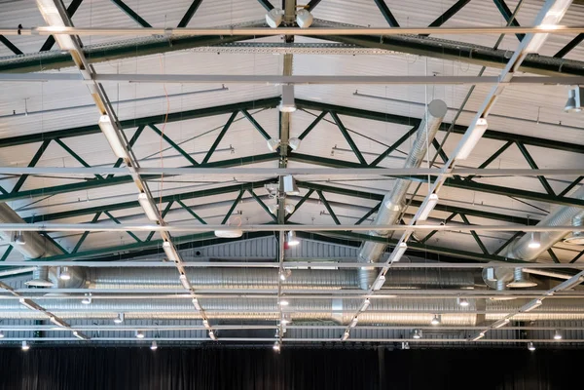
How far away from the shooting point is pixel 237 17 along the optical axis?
1464 centimetres

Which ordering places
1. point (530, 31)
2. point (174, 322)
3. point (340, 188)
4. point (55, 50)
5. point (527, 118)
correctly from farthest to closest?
point (174, 322)
point (340, 188)
point (527, 118)
point (55, 50)
point (530, 31)

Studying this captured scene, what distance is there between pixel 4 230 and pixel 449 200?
12048 millimetres

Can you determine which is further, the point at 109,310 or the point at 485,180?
the point at 109,310

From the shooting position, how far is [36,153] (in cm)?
1825

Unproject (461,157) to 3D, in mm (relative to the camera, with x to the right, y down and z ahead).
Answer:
(2968, -655, 14195)

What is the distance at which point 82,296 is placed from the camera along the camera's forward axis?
2602 centimetres

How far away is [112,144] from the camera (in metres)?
13.9

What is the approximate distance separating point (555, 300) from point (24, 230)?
1797cm

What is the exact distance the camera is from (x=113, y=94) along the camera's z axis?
16578 mm

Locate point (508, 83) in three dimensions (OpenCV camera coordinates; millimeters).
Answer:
(3294, -1695, 12359)

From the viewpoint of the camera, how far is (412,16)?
46.0ft

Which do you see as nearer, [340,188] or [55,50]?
[55,50]

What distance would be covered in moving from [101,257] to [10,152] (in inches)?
527

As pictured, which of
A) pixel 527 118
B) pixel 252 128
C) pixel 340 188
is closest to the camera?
pixel 527 118

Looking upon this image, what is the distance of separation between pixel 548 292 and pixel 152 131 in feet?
43.9

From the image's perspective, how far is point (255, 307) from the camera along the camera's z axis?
27.9 metres

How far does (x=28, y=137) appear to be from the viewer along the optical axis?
1762cm

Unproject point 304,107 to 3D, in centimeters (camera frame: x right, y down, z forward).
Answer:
(28, -202, 1886)

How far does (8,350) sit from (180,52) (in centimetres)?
2394

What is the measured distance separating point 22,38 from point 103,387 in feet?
79.0

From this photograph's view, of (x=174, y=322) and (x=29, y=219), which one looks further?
(x=174, y=322)

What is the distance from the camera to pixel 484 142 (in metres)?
18.6
